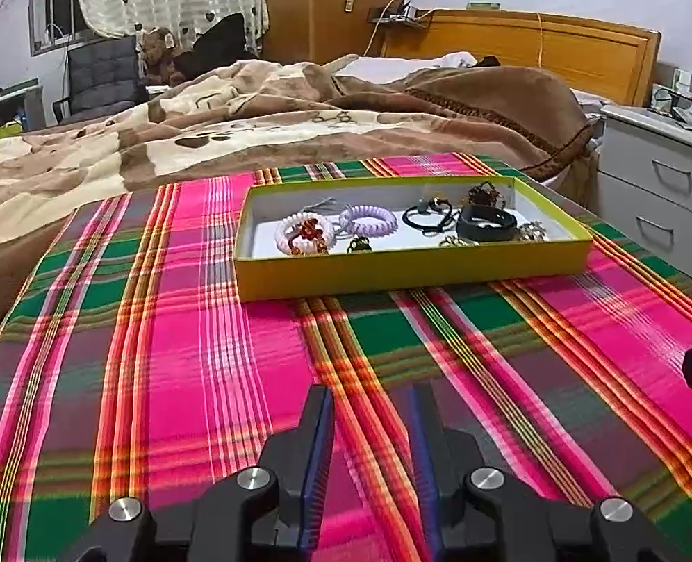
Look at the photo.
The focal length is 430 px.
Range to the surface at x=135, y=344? around 0.254 m
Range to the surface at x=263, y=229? around 0.391 m
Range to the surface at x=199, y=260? around 0.347 m
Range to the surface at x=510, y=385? around 0.222 m
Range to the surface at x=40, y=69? around 1.875 m
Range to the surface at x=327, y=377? around 0.232 m
